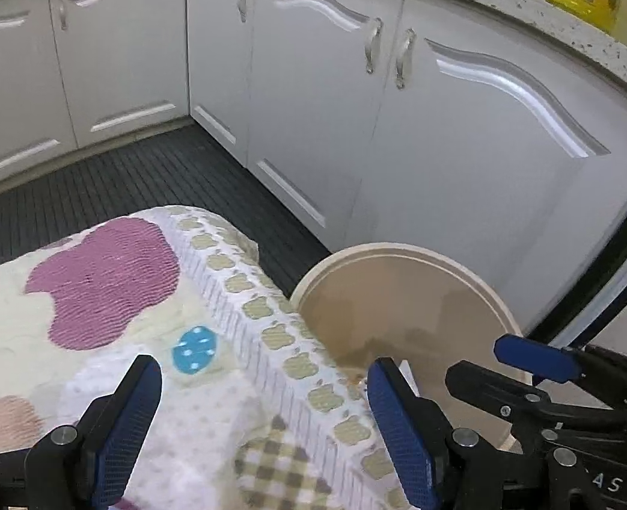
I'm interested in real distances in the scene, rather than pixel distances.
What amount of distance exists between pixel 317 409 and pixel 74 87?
129.7 cm

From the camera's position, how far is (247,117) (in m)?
1.030

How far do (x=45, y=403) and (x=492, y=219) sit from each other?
23.74 inches

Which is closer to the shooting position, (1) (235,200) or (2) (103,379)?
(2) (103,379)

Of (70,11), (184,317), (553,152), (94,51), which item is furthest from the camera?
(94,51)

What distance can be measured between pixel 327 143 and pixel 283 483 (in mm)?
725

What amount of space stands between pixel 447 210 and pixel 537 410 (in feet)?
1.727

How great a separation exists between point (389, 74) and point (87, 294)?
22.69 inches

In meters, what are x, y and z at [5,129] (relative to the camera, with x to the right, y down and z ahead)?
(-1.019, -0.452, 0.880)

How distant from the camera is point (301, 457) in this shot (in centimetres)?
18.9

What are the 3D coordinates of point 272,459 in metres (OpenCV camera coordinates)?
(-0.021, 0.115, 0.186)

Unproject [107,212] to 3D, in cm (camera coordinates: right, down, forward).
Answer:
(-62.6, -13.9, 100.9)

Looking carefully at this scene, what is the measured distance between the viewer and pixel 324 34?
25.81 inches

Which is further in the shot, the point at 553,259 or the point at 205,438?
the point at 553,259

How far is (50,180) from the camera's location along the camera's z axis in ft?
3.504

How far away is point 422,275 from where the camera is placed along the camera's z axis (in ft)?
1.421

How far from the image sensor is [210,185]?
3.752 ft

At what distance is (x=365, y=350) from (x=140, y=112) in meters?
1.208

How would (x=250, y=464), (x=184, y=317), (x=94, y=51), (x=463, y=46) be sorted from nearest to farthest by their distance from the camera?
(x=250, y=464) → (x=184, y=317) → (x=463, y=46) → (x=94, y=51)

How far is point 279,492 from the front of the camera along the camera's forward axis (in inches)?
6.81

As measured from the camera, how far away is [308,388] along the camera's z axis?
21.9 cm

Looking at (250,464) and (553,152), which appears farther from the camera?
(553,152)

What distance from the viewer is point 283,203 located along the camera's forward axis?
1042 mm
